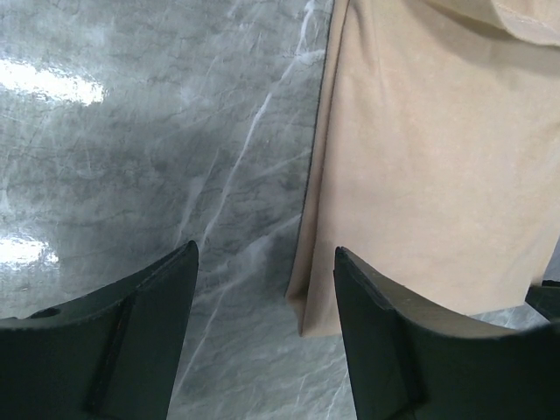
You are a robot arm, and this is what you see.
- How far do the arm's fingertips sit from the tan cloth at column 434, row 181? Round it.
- roughly 12 cm
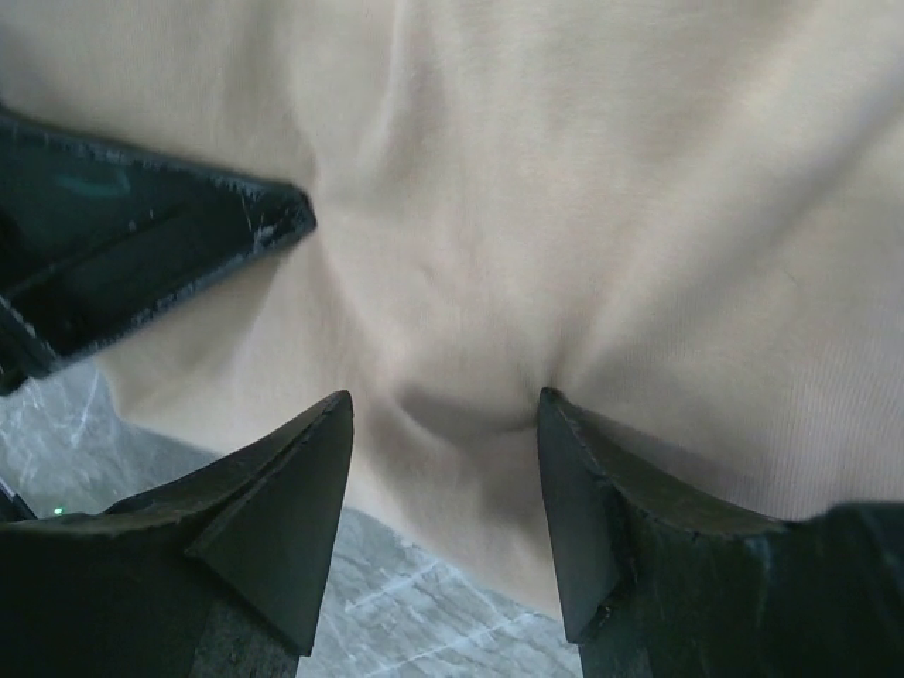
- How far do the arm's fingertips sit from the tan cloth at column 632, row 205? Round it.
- roughly 7 cm
